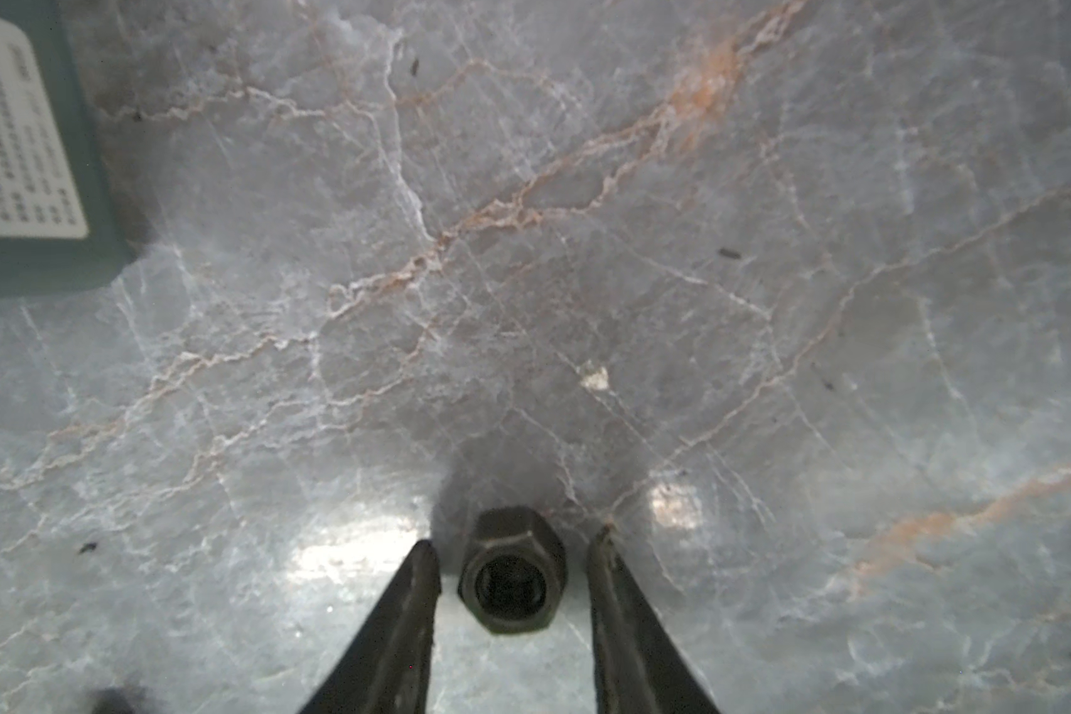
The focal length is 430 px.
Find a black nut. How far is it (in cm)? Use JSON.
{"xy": [516, 574], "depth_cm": 9.1}
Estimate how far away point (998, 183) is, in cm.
8.3
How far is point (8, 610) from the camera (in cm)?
10.8
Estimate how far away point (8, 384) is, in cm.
10.0
